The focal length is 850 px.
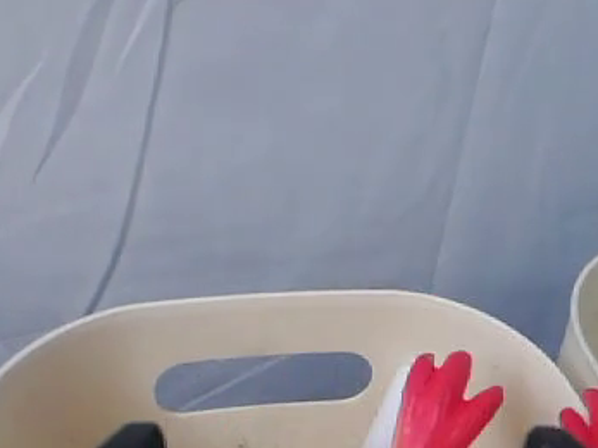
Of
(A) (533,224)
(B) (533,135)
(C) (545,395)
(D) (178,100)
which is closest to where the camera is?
(C) (545,395)

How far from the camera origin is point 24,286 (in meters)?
0.423

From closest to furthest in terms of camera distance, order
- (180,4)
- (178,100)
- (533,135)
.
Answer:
1. (180,4)
2. (178,100)
3. (533,135)

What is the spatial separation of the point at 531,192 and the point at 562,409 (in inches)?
9.59

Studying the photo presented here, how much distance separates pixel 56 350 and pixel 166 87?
151 millimetres

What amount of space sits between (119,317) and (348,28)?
17.4cm

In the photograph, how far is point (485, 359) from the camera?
0.266 metres

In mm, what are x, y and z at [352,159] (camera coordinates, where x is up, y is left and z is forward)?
(32, -26, 417)

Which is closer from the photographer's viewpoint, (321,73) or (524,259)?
(321,73)

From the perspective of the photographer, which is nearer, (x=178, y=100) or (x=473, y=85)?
(x=178, y=100)

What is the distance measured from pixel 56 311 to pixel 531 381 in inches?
10.57

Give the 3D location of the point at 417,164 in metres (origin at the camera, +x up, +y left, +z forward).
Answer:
(0.030, -0.061, 0.431)

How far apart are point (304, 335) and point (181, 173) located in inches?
5.80

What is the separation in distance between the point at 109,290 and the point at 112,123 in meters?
0.102

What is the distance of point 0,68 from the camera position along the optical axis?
344 millimetres

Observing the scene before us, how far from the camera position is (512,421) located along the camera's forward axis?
260mm

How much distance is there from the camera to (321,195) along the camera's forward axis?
42.8cm

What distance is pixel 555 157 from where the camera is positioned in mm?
453

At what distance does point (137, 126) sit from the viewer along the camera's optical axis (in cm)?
37.5

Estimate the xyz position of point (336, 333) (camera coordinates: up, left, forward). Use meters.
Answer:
(-0.036, -0.012, 0.275)

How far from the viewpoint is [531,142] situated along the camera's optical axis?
442 mm

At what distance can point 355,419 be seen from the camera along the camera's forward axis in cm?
30.0

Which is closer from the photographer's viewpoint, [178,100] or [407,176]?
[178,100]
